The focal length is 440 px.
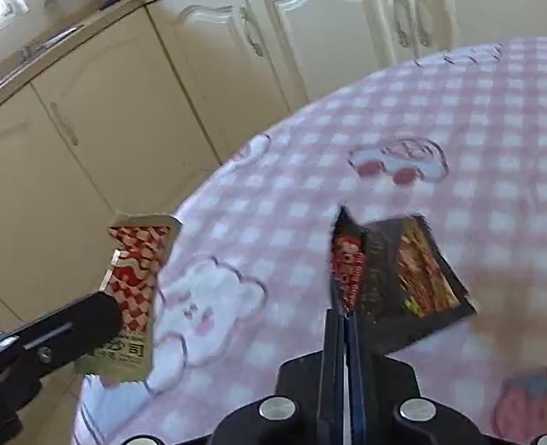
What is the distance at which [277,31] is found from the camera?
102.6 centimetres

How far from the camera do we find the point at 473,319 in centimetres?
17.5

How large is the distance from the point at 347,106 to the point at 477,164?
5.35 inches

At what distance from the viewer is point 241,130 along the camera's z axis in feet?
4.610

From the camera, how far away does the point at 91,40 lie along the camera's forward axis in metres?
1.115

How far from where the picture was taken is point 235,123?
1.406m

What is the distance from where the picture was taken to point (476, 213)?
217 mm

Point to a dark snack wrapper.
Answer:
(401, 281)

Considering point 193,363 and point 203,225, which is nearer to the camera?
point 193,363

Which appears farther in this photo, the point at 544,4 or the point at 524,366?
the point at 544,4

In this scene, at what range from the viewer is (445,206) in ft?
0.756

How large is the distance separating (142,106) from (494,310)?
130.3cm

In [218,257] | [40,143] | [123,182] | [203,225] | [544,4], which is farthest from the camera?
[123,182]

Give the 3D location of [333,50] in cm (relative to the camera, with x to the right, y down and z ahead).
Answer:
(13.2, -40.7, 97.0)

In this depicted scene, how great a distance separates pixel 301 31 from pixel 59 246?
880mm

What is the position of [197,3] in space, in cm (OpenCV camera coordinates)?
(-22.8, -60.0, 109.5)

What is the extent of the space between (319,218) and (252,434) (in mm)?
196

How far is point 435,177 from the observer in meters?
0.249
